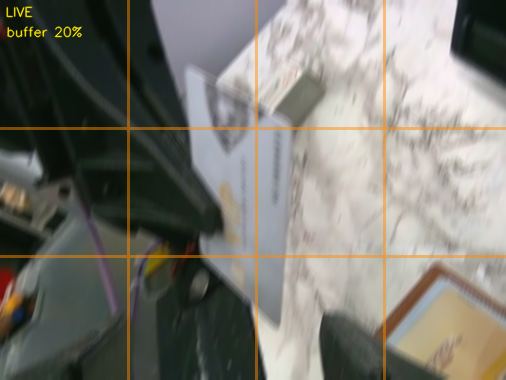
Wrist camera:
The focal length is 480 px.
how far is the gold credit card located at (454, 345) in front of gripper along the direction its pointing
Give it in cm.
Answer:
Looks like 5 cm.
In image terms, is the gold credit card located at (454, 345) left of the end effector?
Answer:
nope
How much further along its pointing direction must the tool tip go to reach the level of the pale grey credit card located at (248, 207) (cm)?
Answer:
Something like 4 cm.
